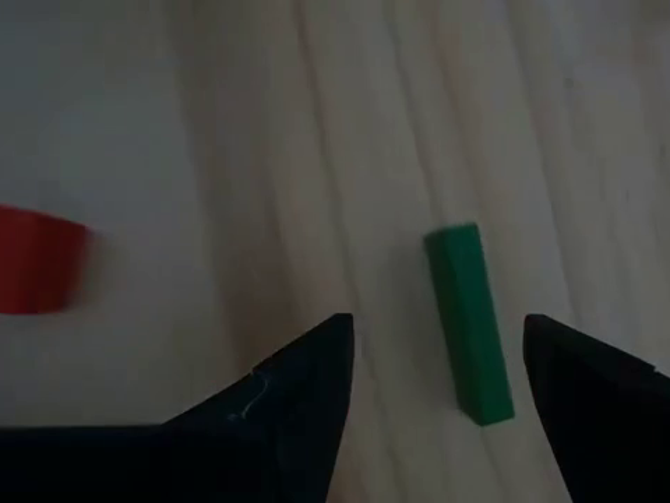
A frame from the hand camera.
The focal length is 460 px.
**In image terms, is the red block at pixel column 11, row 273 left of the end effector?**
Yep.

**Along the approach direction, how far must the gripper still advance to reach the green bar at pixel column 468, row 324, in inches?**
1.9 in.

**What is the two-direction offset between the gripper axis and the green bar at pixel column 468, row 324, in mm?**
Right by 14 mm, down by 26 mm.

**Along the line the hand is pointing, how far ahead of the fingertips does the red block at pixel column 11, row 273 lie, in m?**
0.021 m.

